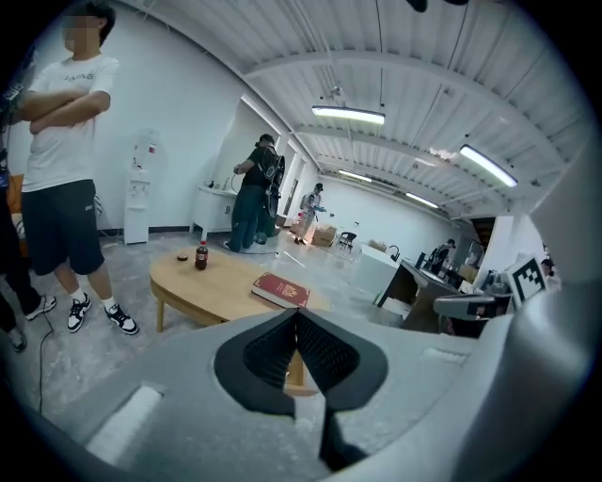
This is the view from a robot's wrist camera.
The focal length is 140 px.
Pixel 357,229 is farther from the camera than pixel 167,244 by 11.7 ft.
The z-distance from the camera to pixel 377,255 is 7.9 ft.
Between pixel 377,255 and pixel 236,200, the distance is 8.2 ft.
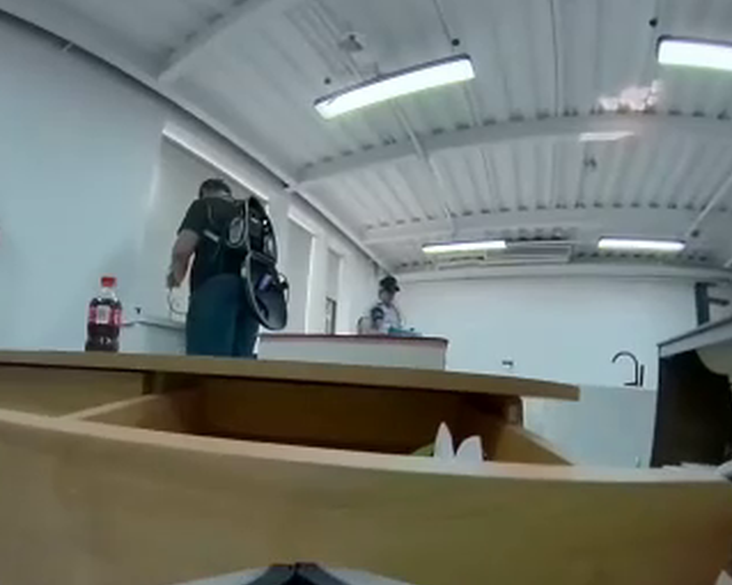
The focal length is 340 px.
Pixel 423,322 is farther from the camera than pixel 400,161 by 7.1 ft.
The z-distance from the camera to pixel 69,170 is 6.0 ft.
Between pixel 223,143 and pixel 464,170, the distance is 8.5 ft.
